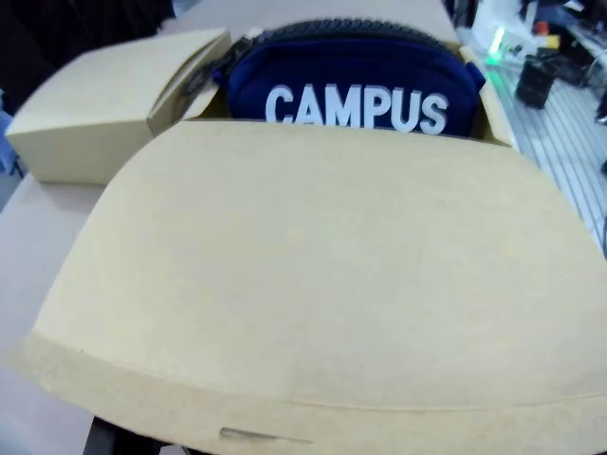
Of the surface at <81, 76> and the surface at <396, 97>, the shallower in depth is the surface at <396, 97>.
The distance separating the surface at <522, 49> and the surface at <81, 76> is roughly 961 millimeters.
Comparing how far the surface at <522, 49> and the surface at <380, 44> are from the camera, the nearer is the surface at <380, 44>.
